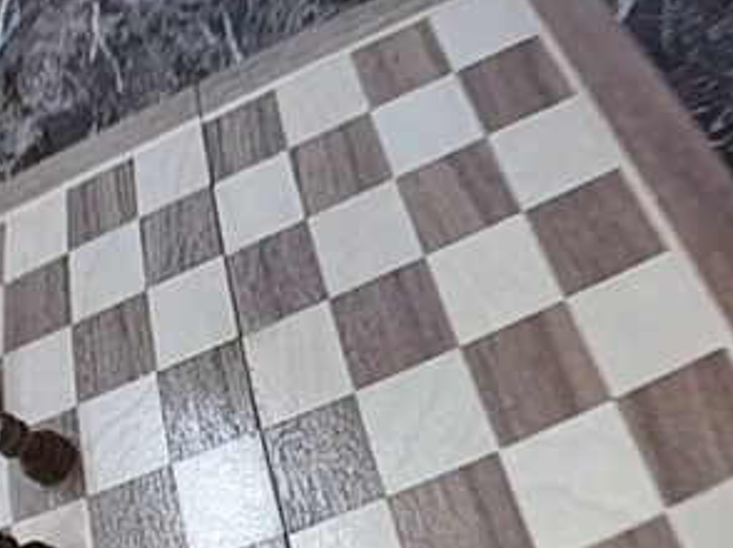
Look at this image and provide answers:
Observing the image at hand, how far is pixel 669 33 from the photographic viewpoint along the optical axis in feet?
0.948

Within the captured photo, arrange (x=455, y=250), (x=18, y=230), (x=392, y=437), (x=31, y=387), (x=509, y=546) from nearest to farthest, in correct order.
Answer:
(x=509, y=546) → (x=392, y=437) → (x=455, y=250) → (x=31, y=387) → (x=18, y=230)

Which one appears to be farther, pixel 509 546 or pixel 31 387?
pixel 31 387

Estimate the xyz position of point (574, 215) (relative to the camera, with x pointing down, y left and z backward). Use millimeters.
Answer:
(-16, -56, -225)

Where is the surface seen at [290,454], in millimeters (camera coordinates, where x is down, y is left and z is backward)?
(47, 20, -220)

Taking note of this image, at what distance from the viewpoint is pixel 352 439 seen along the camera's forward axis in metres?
0.216

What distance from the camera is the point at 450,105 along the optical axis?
261 millimetres

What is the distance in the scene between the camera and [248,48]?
356 millimetres

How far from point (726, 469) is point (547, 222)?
0.083 m

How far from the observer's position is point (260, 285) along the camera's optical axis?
25.2 centimetres

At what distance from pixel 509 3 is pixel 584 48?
0.036 m

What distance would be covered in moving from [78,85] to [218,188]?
0.491ft

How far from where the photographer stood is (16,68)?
411mm

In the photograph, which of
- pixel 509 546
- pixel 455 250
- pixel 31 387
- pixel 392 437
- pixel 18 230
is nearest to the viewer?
pixel 509 546

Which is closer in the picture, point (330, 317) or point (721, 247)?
point (721, 247)

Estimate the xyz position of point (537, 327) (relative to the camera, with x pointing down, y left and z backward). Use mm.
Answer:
(14, -43, -213)

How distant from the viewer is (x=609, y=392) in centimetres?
19.8

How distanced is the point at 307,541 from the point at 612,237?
11.0 centimetres

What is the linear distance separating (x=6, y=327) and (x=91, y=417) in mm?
57

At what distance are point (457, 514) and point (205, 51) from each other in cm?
24.7

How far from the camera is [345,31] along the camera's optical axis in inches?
11.65

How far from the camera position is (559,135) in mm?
240

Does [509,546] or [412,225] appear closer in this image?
[509,546]
